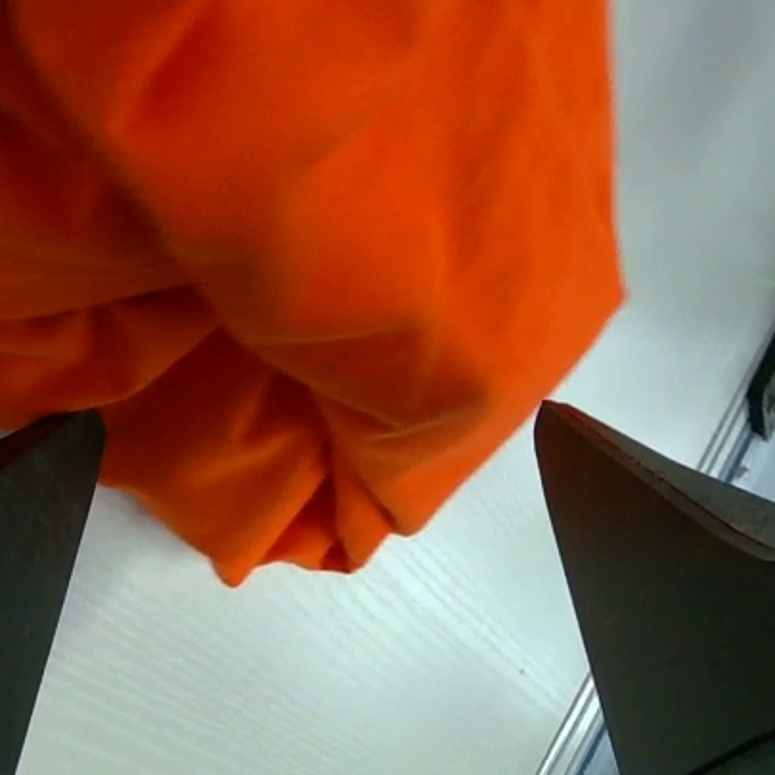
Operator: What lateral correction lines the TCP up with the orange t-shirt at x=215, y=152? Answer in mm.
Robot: Left by 11 mm
